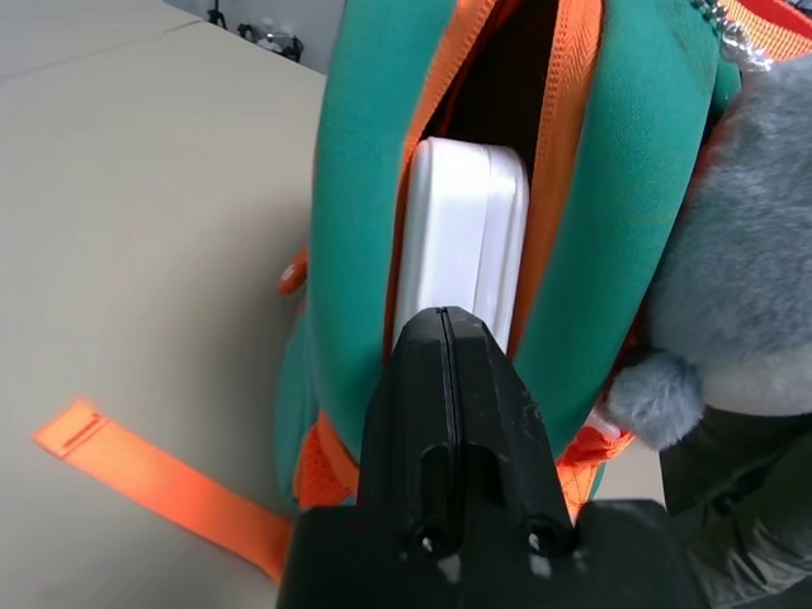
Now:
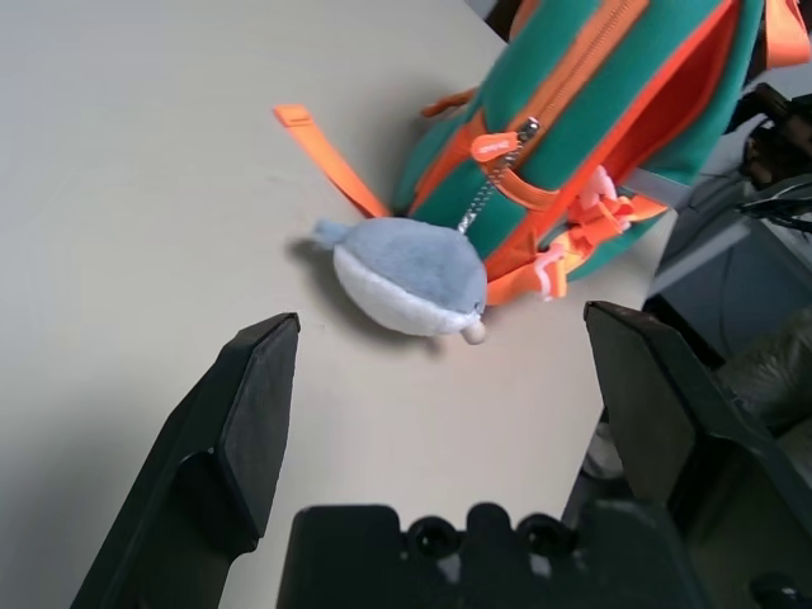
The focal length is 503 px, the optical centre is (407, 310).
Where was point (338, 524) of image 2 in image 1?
on the gripper
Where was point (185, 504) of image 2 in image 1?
on the gripper
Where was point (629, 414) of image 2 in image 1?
on the gripper
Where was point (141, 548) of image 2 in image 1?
on the gripper
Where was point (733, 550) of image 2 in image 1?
on the gripper
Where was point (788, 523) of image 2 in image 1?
on the gripper
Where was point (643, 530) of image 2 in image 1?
on the gripper
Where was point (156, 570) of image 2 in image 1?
on the gripper
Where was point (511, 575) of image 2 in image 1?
on the gripper
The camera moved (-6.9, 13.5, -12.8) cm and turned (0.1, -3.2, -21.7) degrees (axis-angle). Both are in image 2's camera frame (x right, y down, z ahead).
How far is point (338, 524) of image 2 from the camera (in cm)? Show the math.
Match in image 1: it moves with the camera, so can't triangulate
Depth by eye ≈ 6.1 cm
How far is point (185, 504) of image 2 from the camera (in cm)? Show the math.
Match in image 1: it moves with the camera, so can't triangulate
Depth by eye ≈ 7.8 cm
